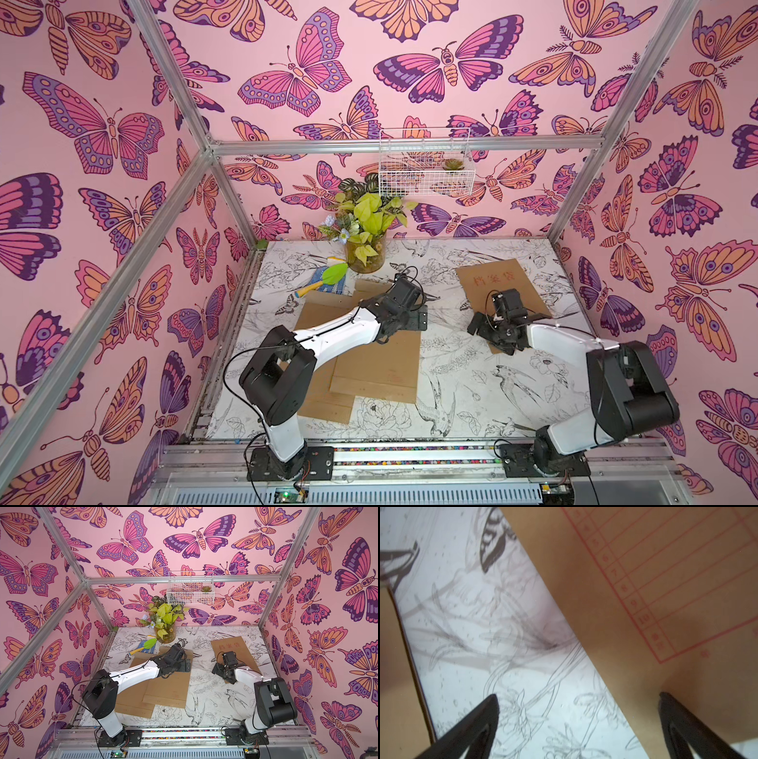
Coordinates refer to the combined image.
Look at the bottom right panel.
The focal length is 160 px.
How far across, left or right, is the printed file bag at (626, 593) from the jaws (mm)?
right by 28
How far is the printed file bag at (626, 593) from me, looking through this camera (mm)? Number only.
96
